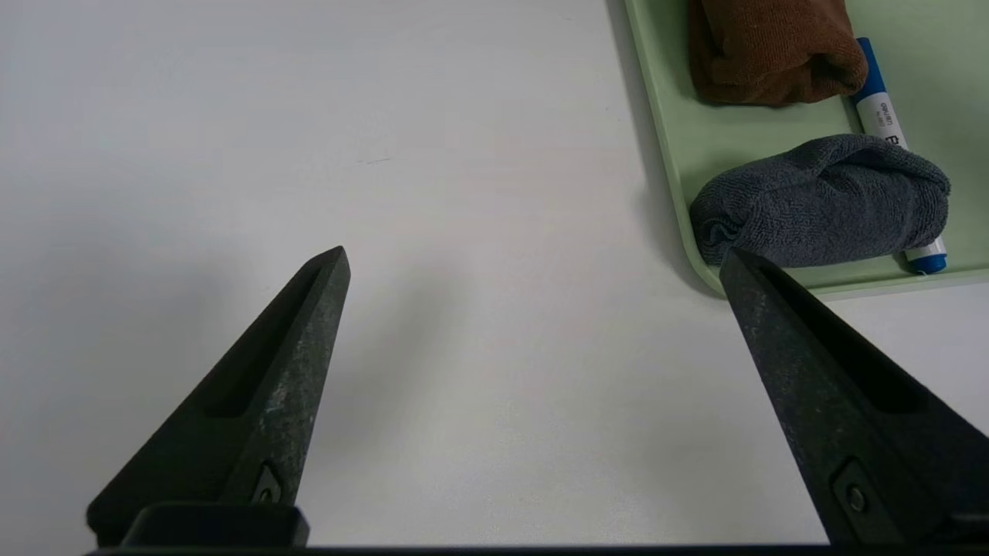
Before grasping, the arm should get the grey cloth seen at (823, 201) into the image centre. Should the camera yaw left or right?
right

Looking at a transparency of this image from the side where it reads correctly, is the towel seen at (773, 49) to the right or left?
right

